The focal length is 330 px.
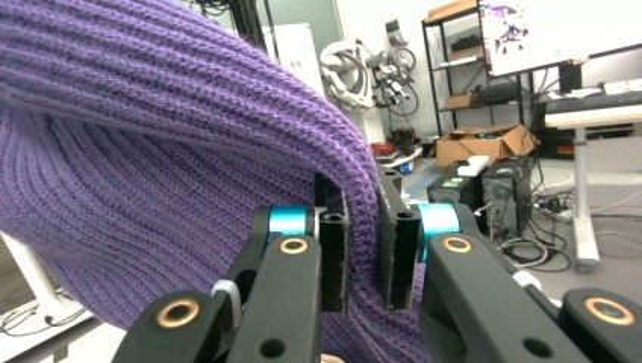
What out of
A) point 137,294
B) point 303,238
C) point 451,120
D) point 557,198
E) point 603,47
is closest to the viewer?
point 303,238

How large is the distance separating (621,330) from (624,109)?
1.381m

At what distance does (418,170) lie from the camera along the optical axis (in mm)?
2997

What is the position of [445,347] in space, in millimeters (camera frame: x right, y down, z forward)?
(26, 35, 69)

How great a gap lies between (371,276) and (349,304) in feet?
0.035

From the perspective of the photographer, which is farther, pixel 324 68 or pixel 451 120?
pixel 451 120

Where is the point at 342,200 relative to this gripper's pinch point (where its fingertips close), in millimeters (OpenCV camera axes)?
(-3, -1, -23)

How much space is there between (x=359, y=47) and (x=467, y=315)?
10.459 feet

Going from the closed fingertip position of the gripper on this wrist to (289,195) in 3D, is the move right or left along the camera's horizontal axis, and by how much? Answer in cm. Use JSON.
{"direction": "left", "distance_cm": 2.0}

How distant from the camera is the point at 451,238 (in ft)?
0.240

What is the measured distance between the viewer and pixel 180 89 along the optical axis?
8.5 cm

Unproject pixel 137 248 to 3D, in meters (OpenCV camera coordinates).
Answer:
(-0.077, 0.029, 0.137)

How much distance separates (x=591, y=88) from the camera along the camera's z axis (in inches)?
52.49

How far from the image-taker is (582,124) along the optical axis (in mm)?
1081

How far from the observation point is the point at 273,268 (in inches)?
2.53

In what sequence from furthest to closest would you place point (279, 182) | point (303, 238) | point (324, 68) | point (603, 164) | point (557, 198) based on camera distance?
1. point (324, 68)
2. point (557, 198)
3. point (603, 164)
4. point (279, 182)
5. point (303, 238)

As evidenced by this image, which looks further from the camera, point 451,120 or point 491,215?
point 451,120

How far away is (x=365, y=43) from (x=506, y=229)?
2.525 m

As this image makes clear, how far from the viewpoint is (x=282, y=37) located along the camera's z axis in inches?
89.32

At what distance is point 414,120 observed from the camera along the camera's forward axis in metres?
3.379

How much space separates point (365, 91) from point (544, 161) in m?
1.516

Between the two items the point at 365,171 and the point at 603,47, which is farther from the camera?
the point at 603,47

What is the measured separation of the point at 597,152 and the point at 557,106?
0.410m

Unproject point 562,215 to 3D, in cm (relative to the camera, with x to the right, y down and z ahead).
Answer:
(123.4, 17.8, 167.0)

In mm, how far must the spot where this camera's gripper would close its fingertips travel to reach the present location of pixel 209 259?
62

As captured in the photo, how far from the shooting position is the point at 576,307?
5.3 cm

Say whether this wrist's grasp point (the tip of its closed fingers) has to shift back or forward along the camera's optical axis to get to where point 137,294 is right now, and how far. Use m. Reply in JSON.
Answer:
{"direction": "forward", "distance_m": 0.036}
